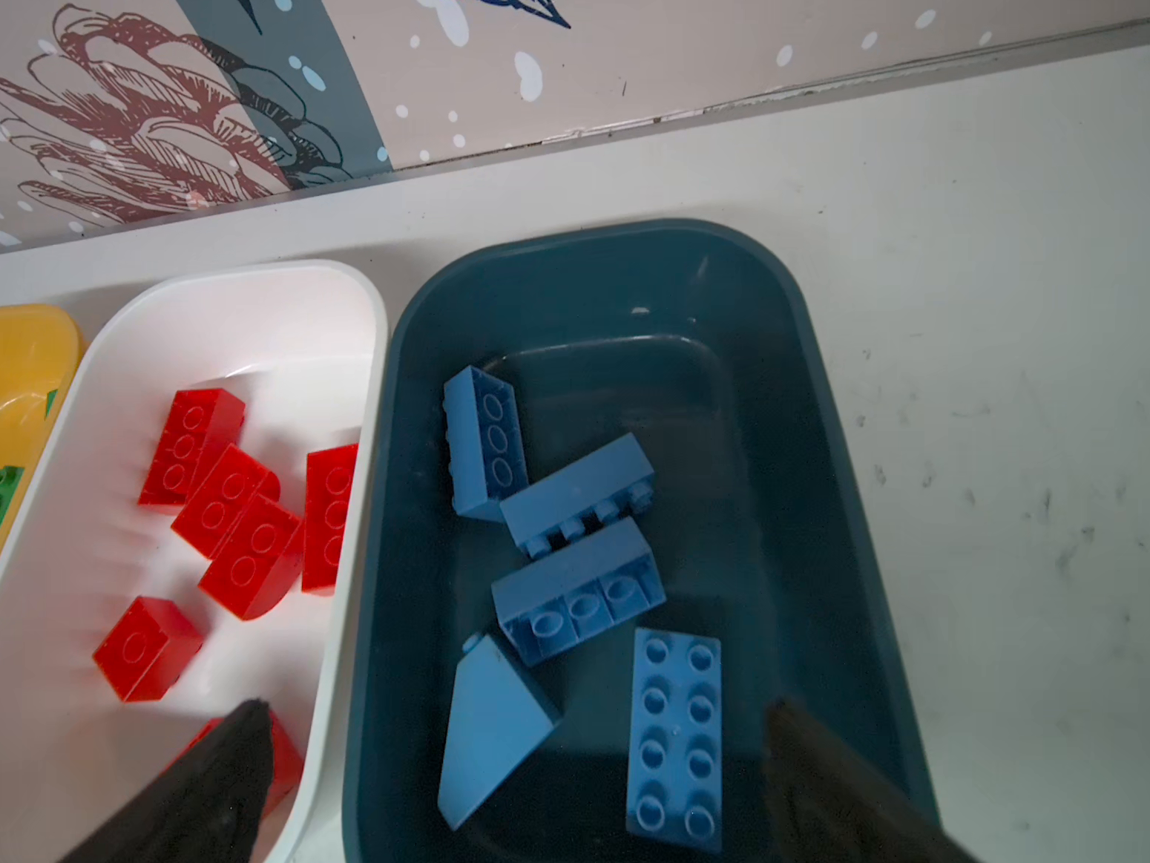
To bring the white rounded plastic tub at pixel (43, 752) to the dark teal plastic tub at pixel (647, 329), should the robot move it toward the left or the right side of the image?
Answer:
right
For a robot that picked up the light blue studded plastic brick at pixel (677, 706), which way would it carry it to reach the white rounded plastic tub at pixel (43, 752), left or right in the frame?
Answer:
left
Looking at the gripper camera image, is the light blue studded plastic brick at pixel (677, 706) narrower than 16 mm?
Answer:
nope
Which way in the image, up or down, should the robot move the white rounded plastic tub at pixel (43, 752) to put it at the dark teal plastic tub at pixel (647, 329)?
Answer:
up
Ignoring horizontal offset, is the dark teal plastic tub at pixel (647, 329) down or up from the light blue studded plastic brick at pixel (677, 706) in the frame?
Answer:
up
